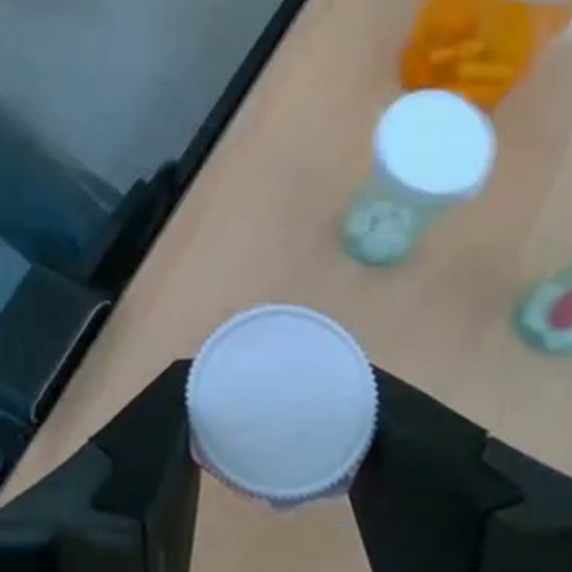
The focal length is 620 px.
Prompt: Jaw opening for the small white-capped bottle?
Response: Approx. 1.0 in.

Prompt: What depth would a depth sensor at the camera report for the small white-capped bottle?
Response: Approx. 3.3 in.

